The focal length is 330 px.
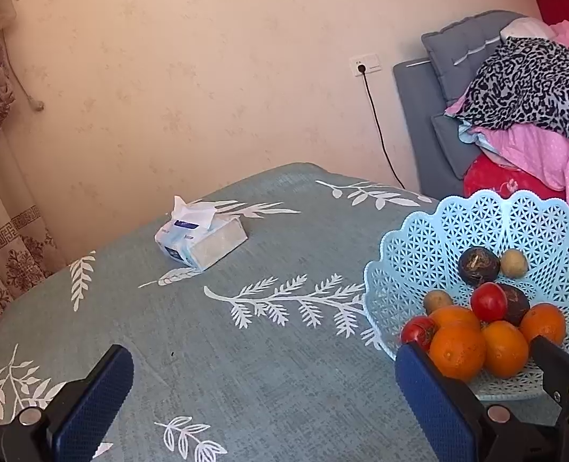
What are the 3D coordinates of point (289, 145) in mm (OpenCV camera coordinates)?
(22, -364, 1369)

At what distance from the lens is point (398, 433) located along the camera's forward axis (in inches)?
6.94

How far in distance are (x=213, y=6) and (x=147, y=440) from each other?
4.595ft

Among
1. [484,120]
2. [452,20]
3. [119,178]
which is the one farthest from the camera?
[452,20]

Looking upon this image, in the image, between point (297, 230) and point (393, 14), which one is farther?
point (393, 14)

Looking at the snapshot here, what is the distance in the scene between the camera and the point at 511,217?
267mm

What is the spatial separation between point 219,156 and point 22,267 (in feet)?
2.74

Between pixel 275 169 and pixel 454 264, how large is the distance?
0.47 meters

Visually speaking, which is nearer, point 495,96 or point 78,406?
point 78,406

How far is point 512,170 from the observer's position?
1157mm

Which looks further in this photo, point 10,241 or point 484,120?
point 484,120

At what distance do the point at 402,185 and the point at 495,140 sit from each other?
0.59 m

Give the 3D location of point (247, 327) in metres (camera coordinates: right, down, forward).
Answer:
(-0.037, 0.097, 0.322)

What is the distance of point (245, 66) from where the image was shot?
1.21 m

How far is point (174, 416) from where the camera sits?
9.40 inches

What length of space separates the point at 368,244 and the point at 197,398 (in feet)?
0.84

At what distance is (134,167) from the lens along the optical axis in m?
1.14

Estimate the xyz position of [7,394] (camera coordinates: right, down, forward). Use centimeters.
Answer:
(-37.6, 21.8, 28.6)

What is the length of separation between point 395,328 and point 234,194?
18.99 inches

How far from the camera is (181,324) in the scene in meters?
0.36

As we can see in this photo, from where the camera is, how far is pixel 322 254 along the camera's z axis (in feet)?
1.31

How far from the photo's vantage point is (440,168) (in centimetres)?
152.8

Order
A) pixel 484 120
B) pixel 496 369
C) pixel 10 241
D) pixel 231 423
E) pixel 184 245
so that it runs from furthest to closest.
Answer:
pixel 484 120 > pixel 10 241 > pixel 184 245 > pixel 231 423 > pixel 496 369
